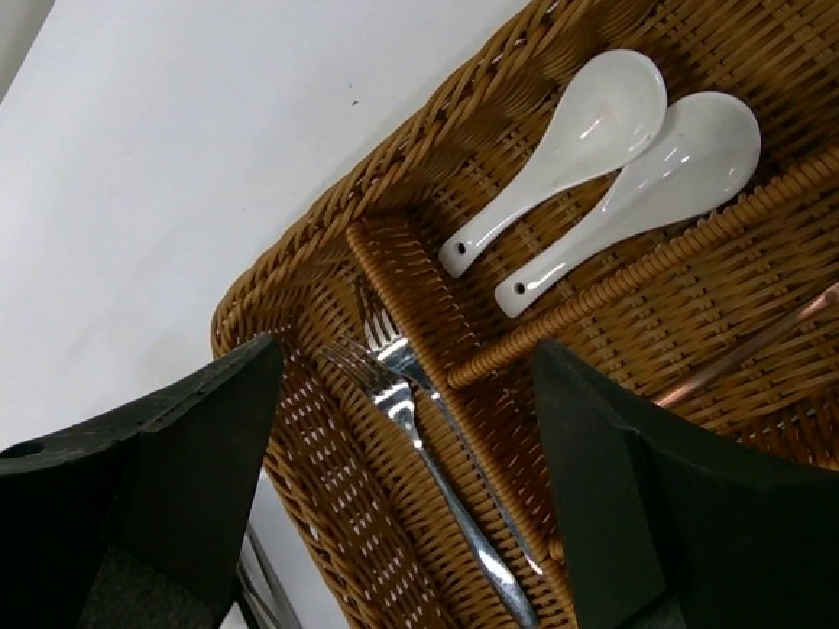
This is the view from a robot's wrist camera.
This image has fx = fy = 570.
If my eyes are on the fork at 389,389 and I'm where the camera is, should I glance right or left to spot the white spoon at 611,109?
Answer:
right
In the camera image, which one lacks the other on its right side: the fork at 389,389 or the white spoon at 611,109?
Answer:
the white spoon
